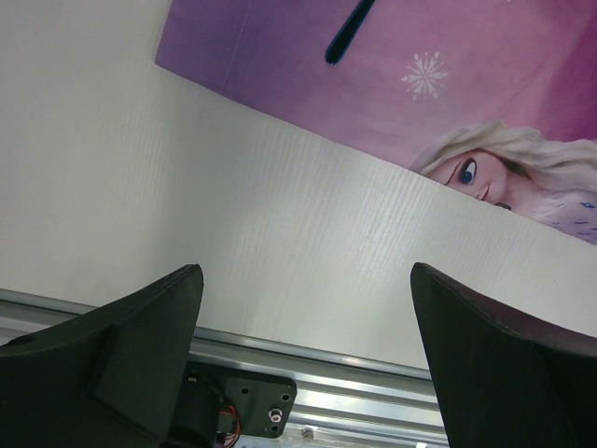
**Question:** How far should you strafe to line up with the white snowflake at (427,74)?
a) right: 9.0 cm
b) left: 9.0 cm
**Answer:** a)

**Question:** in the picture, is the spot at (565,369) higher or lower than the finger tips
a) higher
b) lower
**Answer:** b)

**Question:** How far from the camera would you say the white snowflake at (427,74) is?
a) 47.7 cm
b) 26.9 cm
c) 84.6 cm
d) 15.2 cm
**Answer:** b)

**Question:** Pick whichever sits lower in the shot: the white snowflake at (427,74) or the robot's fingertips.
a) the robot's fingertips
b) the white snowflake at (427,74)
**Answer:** a)

